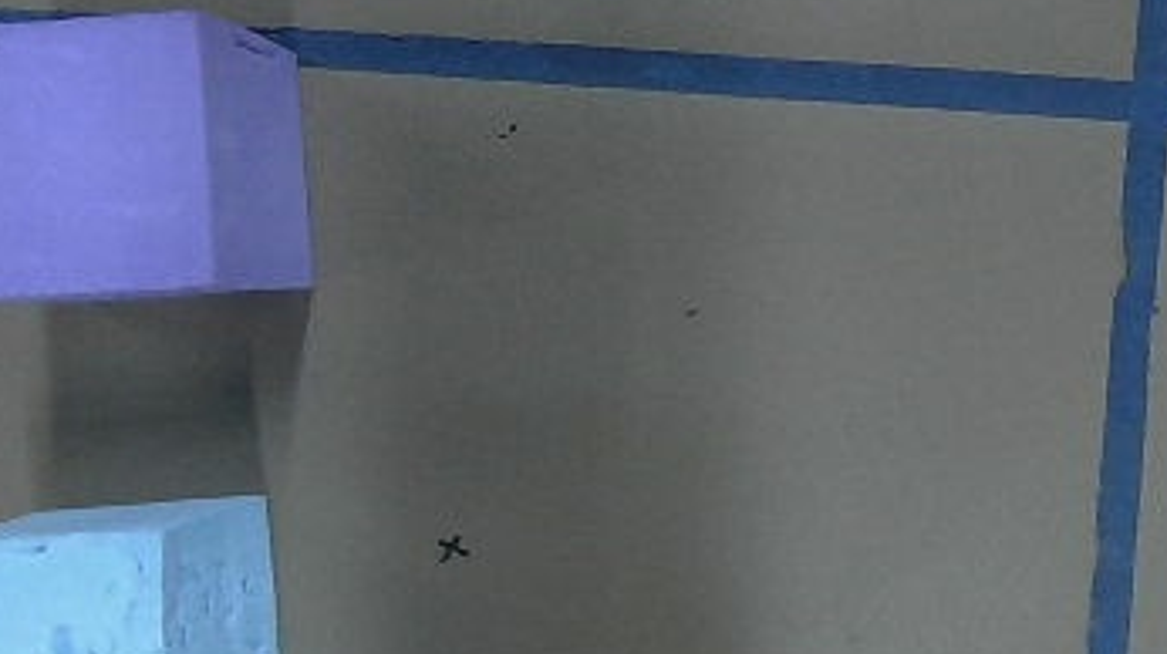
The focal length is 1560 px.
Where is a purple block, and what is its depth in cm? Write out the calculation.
Location: (123, 153)
Opposite edges: (113, 19), (131, 295)
Apparent span = √((131 - 113)² + (295 - 19)²) = 277 px
True span ≈ 5.9 cm
Depth = focal length · true span / apparent span = 1560 · 5.9 / 277 = 33.2 cm
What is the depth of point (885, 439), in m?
0.387
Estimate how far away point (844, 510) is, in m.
0.388
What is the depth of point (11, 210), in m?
0.336
